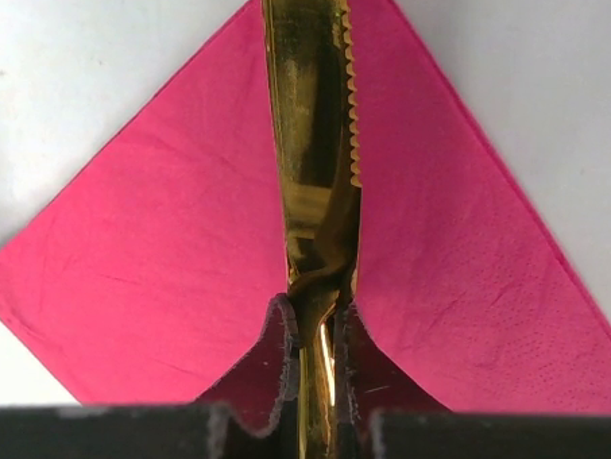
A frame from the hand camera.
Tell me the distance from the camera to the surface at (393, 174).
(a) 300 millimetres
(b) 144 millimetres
b
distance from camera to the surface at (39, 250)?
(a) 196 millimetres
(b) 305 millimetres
a
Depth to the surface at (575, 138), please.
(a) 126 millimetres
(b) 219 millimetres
a
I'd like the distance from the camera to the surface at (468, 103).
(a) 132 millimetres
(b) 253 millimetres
a
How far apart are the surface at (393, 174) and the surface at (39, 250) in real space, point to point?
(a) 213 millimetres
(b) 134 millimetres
b
